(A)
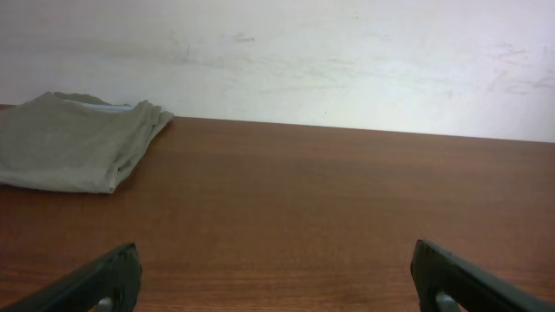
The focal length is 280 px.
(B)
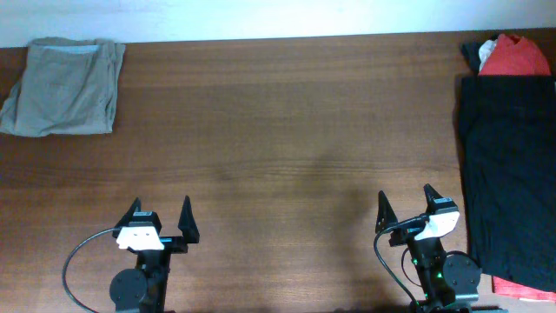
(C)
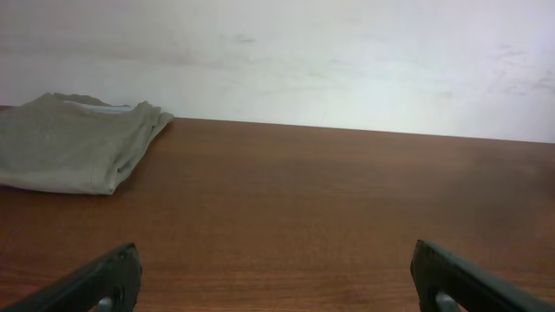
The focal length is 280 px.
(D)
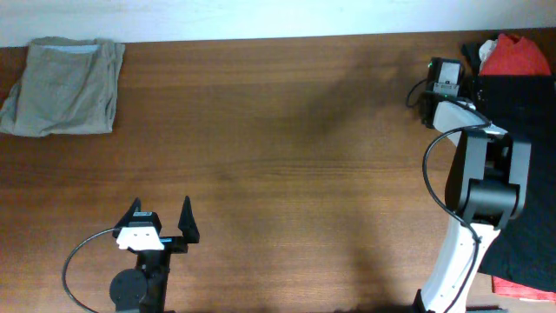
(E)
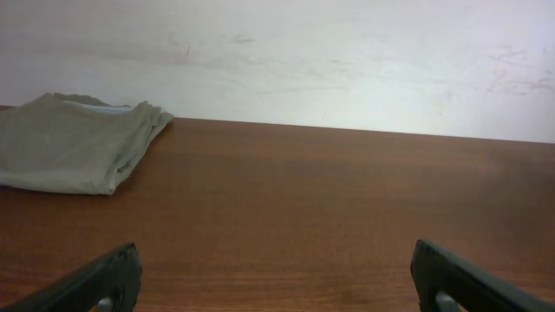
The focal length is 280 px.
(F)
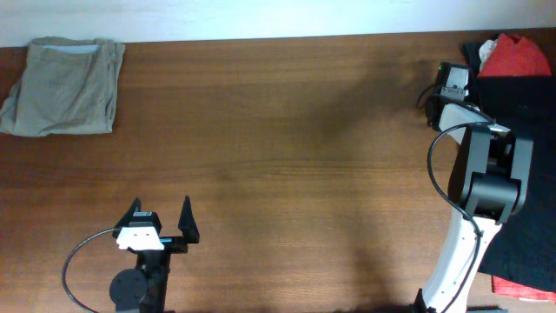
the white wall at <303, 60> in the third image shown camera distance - 22.5 inches
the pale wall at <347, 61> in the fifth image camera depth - 22.7 inches
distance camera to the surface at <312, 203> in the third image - 15.6 inches
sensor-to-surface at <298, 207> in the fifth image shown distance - 15.2 inches
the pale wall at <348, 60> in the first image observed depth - 22.7 inches
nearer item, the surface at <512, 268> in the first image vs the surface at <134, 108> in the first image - the surface at <512, 268> in the first image
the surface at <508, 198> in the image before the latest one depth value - 18.1 inches
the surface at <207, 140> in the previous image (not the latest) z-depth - 20.6 inches
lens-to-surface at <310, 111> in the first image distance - 24.7 inches
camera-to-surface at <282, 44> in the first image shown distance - 21.9 inches
